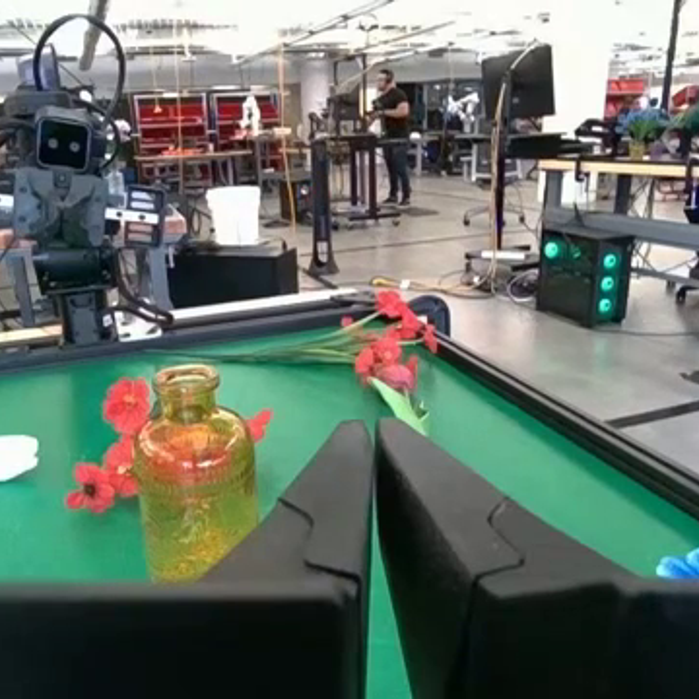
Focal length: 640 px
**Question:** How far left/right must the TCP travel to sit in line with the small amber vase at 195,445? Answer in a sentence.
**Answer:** Measured sideways from the fingers, the position of the small amber vase at 195,445 is 6.3cm to the left.

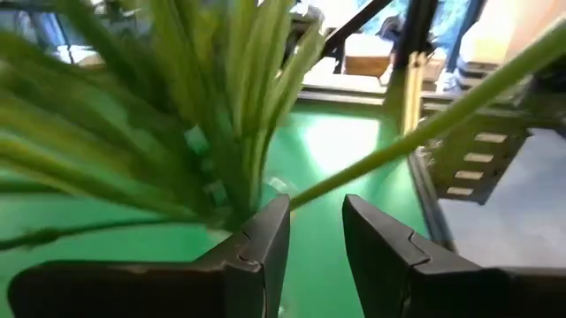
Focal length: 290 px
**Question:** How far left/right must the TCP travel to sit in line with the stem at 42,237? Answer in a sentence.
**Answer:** Measured sideways from the fingers, the position of the stem at 42,237 is 26.0cm to the left.

